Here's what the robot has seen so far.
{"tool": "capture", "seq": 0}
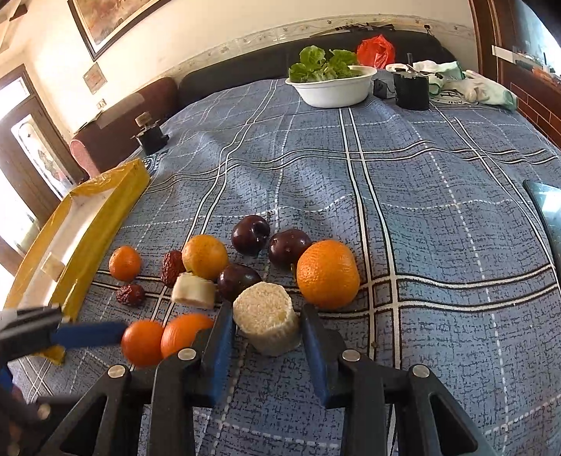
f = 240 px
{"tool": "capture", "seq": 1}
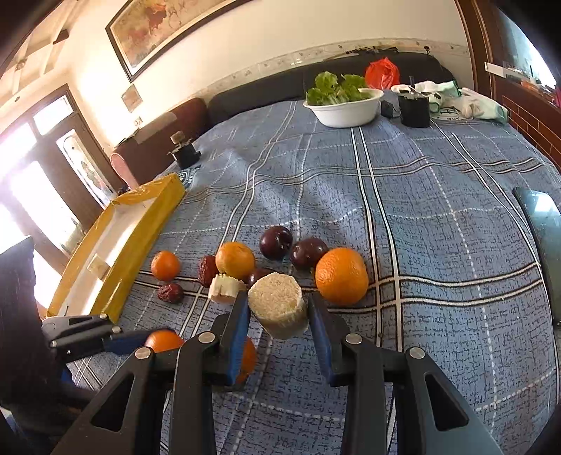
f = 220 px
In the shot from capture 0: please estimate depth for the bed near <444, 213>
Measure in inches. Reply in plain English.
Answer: 5.9 inches or so.
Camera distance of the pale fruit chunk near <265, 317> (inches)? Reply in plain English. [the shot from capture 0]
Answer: I'd say 4.1 inches.
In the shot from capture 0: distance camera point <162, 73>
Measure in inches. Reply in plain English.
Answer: Close to 59.8 inches.
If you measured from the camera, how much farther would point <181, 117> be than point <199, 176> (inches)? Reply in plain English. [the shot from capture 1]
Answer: Estimated 40.0 inches.
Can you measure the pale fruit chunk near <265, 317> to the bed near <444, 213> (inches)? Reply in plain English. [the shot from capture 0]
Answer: Straight line: 5.9 inches.
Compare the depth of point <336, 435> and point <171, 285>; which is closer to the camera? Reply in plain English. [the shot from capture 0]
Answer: Point <336, 435> is in front.
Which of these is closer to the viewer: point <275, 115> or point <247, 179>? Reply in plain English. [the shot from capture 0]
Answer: Point <247, 179> is the nearer one.
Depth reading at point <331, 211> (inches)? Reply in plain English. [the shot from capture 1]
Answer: Roughly 7.8 inches from the viewpoint.
